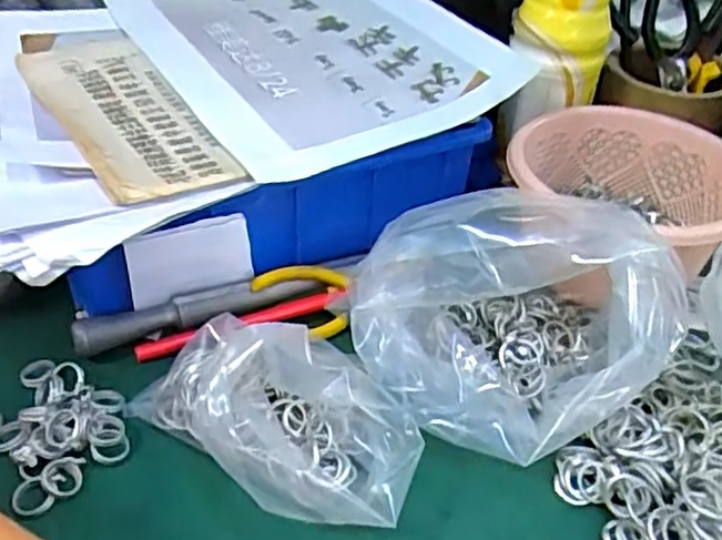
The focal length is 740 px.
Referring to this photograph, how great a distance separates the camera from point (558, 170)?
535 mm

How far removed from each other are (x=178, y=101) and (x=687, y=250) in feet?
1.064

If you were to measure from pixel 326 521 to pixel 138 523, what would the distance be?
3.72 inches

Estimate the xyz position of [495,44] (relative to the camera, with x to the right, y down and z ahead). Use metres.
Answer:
(0.098, -0.164, 0.541)

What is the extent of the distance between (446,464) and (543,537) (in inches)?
2.36

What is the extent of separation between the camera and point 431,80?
1.640ft

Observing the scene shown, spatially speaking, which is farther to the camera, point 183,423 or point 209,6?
point 209,6

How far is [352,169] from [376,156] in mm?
17

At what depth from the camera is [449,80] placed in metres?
0.494

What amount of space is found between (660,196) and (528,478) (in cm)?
24.2

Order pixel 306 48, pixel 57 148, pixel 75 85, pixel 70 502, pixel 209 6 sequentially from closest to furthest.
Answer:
1. pixel 70 502
2. pixel 57 148
3. pixel 75 85
4. pixel 306 48
5. pixel 209 6

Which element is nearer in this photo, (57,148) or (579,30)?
(57,148)

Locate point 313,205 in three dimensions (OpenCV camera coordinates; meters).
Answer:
(-0.030, -0.040, 0.462)

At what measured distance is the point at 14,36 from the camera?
0.539 m

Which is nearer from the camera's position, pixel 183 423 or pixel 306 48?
pixel 183 423

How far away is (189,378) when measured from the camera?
1.279 ft

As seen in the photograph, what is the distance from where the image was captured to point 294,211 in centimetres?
45.5

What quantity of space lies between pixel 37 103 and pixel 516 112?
0.329 m

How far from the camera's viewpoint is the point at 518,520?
37.2cm

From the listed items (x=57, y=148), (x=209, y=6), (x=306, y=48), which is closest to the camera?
(x=57, y=148)

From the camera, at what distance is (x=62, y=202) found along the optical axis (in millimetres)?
403

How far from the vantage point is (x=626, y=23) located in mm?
563

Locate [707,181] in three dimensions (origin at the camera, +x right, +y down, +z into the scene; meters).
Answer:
(0.230, -0.059, 0.496)
